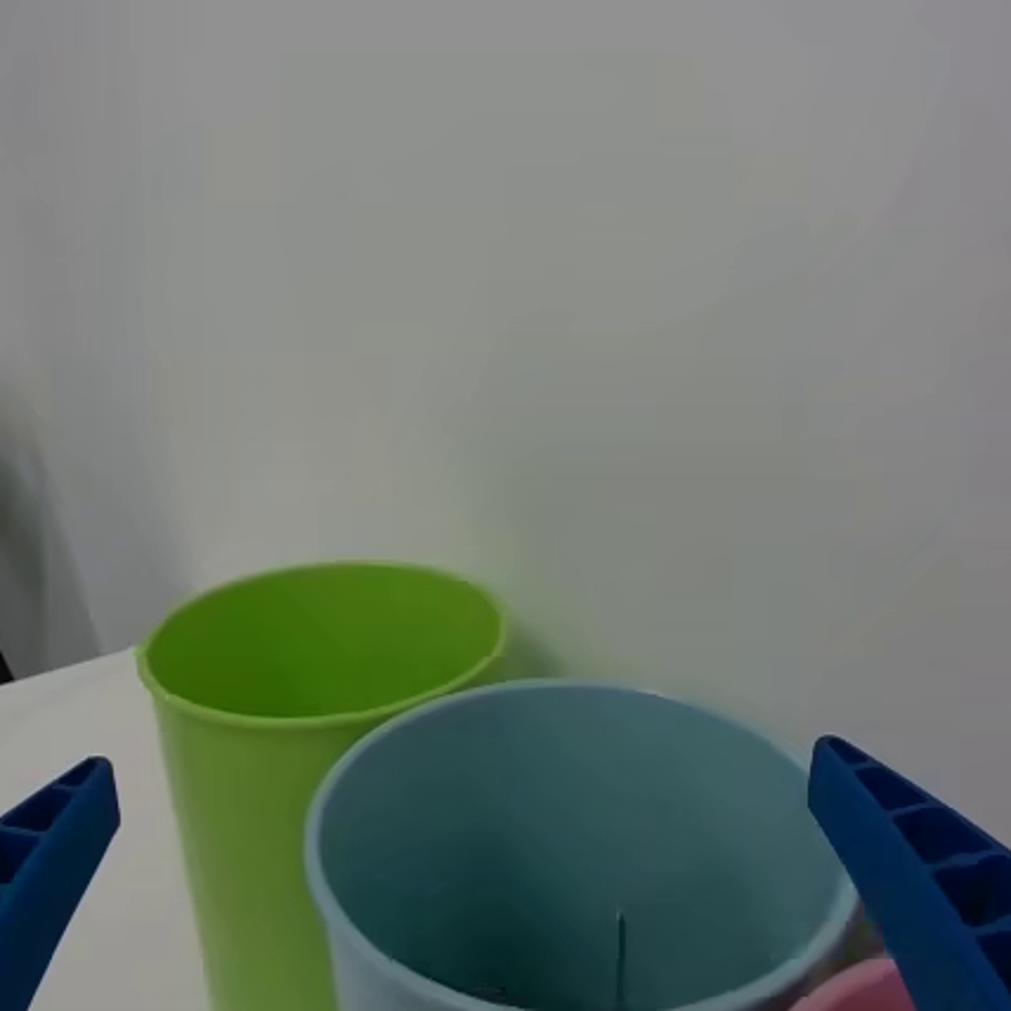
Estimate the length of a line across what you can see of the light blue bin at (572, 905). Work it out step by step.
Physical span: about 13.4 cm
Edge pixels: (334, 970), (835, 970)
Span in the image = 835 - 334 = 501 px
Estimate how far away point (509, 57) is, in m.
0.39
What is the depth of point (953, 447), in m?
0.27
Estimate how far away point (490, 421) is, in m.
0.45
